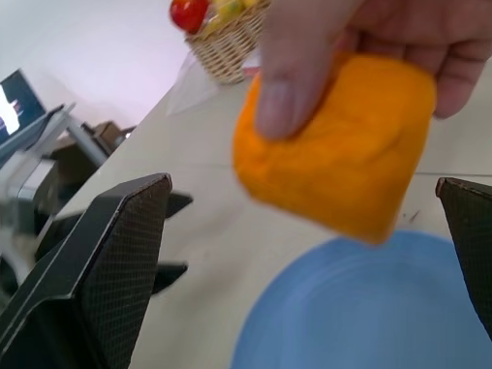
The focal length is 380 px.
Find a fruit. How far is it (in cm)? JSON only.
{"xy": [333, 157], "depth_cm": 11.1}
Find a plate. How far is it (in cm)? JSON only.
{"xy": [377, 331], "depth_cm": 24.3}
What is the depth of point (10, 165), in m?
0.27
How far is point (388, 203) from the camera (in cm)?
11.3
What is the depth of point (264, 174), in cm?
12.2
